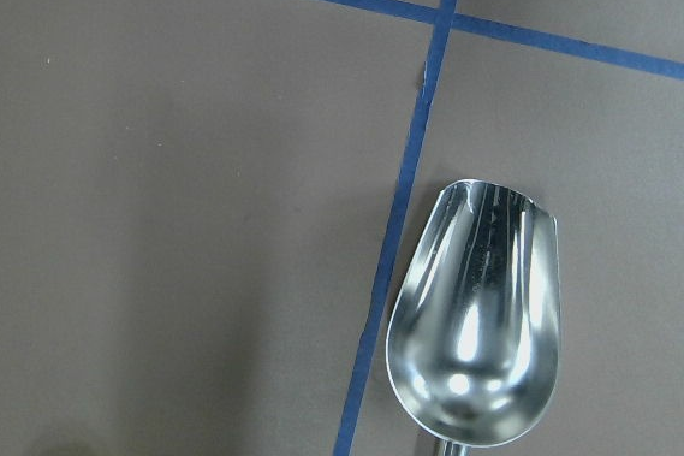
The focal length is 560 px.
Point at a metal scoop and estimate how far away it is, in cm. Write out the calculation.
Pixel: (474, 325)
Edge pixels: (391, 316), (559, 316)
Apparent size = 559 - 391 = 168 px
Real size ≈ 10.0 cm
Depth = focal length × real size / apparent size = 560 × 10.0 / 168 = 33.3 cm
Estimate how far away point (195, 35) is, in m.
0.356
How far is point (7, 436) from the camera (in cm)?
36.3
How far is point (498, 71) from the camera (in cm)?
34.9
